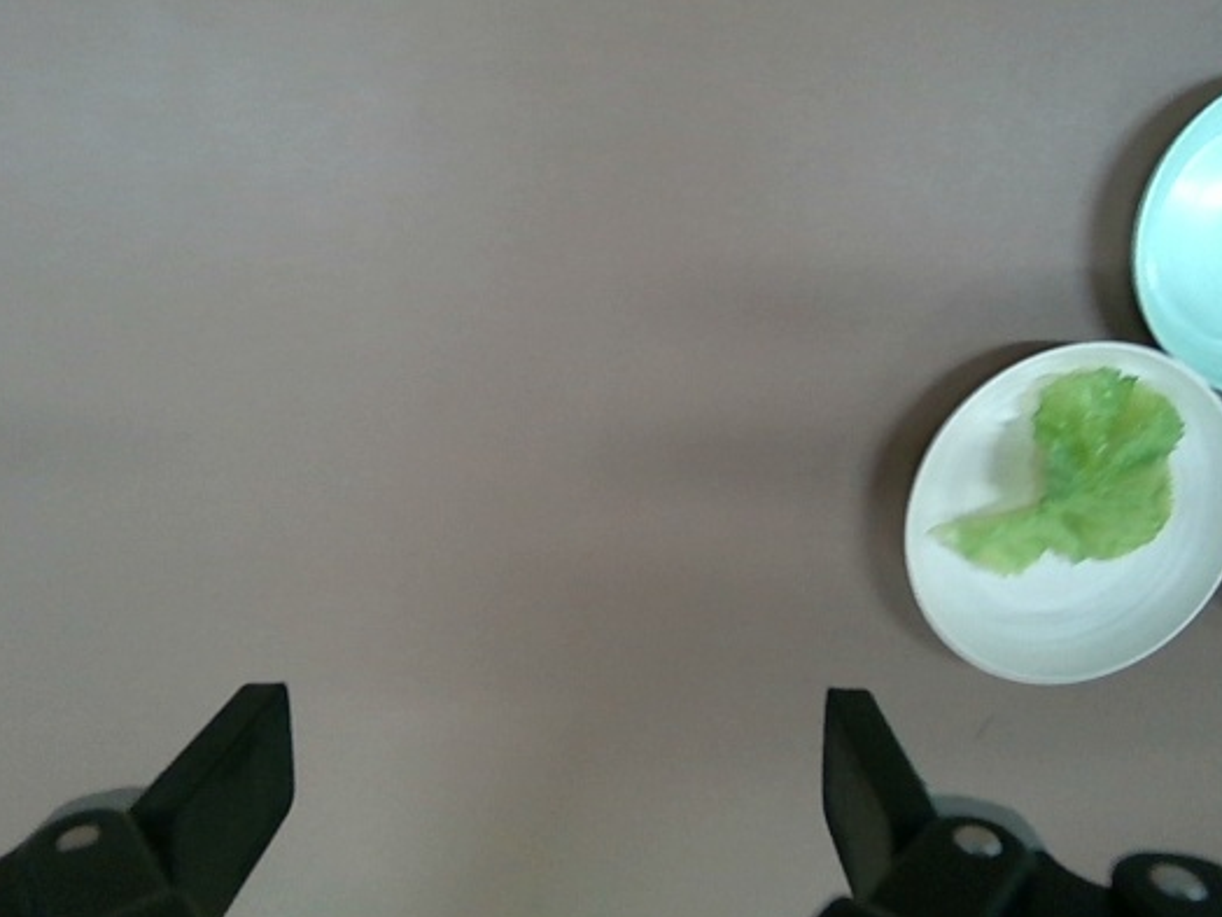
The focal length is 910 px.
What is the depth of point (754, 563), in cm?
58.2
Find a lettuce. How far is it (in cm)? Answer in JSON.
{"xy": [1106, 432], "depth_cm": 56.5}
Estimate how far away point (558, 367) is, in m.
0.54
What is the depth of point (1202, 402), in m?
0.56
